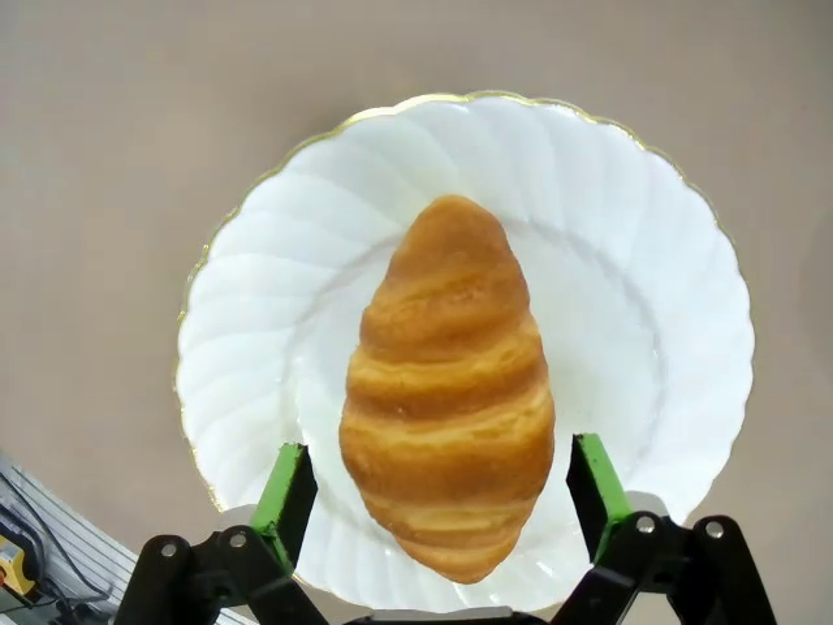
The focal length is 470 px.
Query: quick one: does the bread move right or left to get to the white scalloped plate at (638, 289)?
Result: right
Query: In terms of width, is the bread larger than 8.1 cm? Return a boolean.
Result: False
Query: Toward the white scalloped plate at (638, 289), does the bread need to move up or down in the image?
Result: up
